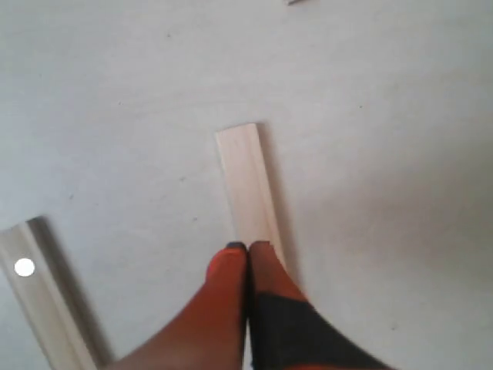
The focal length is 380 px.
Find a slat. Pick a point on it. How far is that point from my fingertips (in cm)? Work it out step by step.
Where the fingertips would meet: pixel (250, 269), depth ≈ 12.0 cm
Slat: pixel (243, 165), depth ≈ 16.4 cm
Forward = object depth − fingertip depth = 16.4 − 12.0 = 4.4 cm
Right of the fingertips ≈ -0.2 cm
Down from the fingertips ≈ -3.3 cm
Distance = √(forward² + right² + down²) = √(4.4² + (-0.2)² + (-3.3)²) = 5.5 cm
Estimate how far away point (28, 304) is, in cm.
16.2
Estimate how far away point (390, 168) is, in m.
0.17
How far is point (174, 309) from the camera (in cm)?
16.8
